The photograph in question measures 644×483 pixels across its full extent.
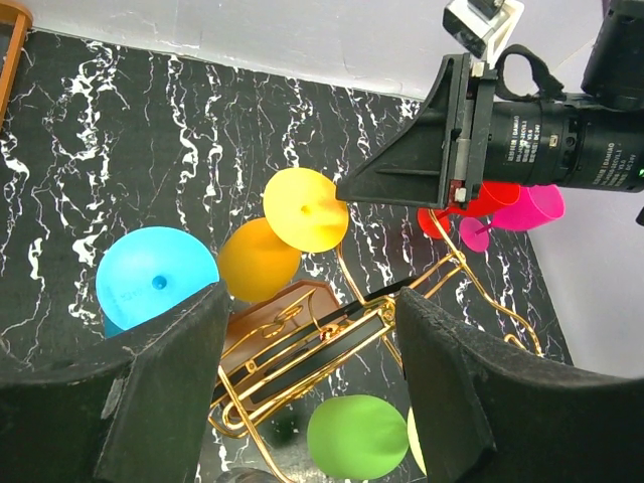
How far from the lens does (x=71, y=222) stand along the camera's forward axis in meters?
0.499

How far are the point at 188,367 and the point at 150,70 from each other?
65.1 centimetres

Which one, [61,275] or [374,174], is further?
[61,275]

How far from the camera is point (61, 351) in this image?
44.6 centimetres

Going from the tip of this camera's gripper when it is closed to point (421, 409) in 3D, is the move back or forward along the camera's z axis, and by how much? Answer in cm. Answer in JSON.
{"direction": "back", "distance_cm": 3.7}

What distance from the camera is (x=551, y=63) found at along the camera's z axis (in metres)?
0.853

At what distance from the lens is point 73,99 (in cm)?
56.0

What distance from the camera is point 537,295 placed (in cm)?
79.9

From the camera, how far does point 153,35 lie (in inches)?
25.06

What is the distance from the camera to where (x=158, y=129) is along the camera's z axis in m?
0.596

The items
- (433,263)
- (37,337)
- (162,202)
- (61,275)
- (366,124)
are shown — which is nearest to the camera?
(37,337)

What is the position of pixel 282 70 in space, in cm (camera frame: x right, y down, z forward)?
(-6.1, -32.5, 73.7)

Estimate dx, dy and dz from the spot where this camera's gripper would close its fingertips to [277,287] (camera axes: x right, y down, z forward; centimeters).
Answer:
(-3.7, 2.5, 25.5)

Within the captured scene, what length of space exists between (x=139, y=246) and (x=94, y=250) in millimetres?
294

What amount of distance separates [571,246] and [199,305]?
2.906ft

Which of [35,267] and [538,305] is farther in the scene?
[538,305]

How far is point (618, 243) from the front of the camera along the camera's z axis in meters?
0.724

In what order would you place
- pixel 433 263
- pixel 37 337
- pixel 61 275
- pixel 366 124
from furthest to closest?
1. pixel 366 124
2. pixel 433 263
3. pixel 61 275
4. pixel 37 337

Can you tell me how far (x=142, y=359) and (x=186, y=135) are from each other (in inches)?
23.20

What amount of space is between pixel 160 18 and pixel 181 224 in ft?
1.117

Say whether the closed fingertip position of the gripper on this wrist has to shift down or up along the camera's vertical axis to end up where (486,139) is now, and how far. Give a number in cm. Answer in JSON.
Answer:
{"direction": "up", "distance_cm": 8.6}

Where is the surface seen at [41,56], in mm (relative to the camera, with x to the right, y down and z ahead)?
(-396, -272, 564)

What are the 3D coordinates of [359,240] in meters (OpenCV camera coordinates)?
(0.076, -0.005, 0.669)

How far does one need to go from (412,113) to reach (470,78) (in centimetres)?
62.9

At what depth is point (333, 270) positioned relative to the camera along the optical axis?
0.629m

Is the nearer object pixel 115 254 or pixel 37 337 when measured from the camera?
pixel 115 254

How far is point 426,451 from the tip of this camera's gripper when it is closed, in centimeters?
6.5
